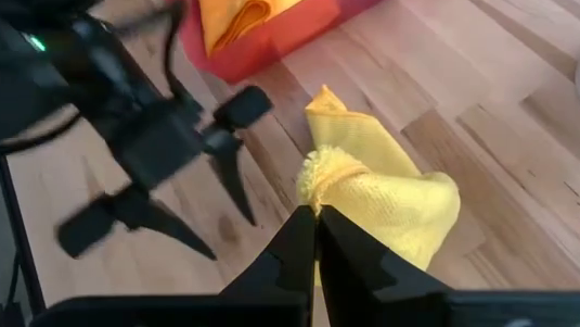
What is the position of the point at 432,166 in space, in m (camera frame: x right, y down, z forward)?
(0.126, 0.003, 0.314)

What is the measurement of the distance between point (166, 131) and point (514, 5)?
33.0cm

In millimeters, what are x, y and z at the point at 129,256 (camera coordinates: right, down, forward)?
(-182, 106, 394)

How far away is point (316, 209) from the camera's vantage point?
116mm

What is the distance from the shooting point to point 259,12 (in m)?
0.344

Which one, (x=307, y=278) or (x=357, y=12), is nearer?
(x=307, y=278)

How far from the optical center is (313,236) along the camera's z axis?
0.084m

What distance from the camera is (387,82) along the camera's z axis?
1.139ft

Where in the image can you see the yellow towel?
[321, 168]

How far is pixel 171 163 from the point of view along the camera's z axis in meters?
0.231

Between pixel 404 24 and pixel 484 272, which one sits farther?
pixel 404 24

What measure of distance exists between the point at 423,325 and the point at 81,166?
0.501 meters

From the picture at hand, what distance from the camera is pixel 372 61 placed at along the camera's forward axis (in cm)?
35.7

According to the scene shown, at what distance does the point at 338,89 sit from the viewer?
0.362 m

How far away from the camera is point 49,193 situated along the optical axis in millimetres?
459

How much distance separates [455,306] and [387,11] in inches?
15.05

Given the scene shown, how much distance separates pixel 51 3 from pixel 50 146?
0.387 meters

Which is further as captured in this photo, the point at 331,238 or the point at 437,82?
the point at 437,82
